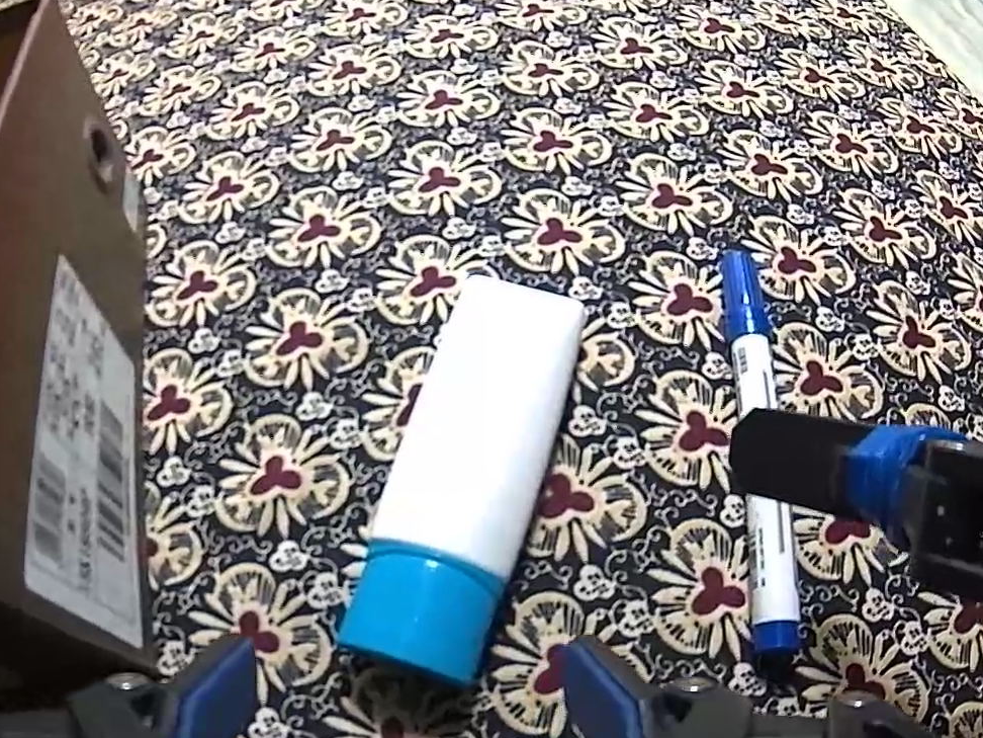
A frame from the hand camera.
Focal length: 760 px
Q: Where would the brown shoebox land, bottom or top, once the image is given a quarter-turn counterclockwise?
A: bottom
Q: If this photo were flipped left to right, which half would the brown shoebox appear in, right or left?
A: right
